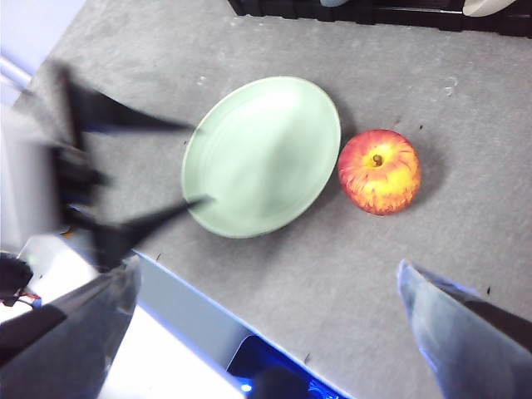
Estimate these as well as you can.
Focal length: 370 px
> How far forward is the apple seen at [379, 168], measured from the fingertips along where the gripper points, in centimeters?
18.4 cm.
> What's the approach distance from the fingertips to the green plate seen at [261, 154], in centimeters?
32.2 cm.
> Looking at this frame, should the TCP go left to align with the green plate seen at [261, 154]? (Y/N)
Y.
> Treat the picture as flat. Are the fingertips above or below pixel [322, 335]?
Above.
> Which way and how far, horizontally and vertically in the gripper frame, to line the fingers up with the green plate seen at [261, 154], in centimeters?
Left 1.3 cm, down 4.1 cm.
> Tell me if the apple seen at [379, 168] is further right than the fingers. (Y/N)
Y.
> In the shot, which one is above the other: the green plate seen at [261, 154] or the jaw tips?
The green plate seen at [261, 154].
